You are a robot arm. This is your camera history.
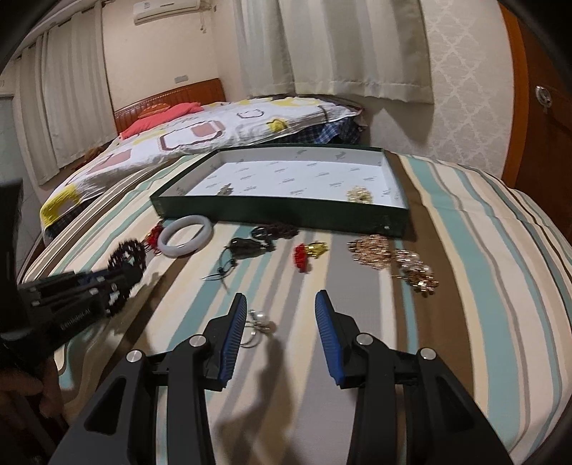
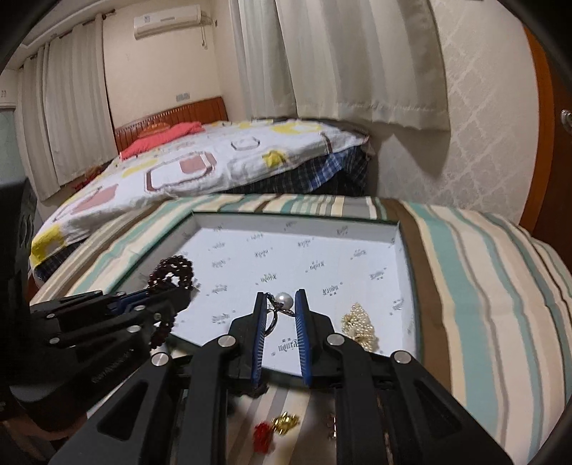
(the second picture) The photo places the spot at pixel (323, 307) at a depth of 213 mm.
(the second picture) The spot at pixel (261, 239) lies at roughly 323 mm from the camera.
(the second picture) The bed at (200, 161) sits 725 mm from the camera.
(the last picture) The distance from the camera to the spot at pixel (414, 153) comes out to 686 mm.
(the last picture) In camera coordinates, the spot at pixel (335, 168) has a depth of 763 mm.
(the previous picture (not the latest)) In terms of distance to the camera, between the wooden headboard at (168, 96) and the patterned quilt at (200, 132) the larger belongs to the wooden headboard.
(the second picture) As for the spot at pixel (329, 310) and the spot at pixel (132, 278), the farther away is the spot at pixel (132, 278).
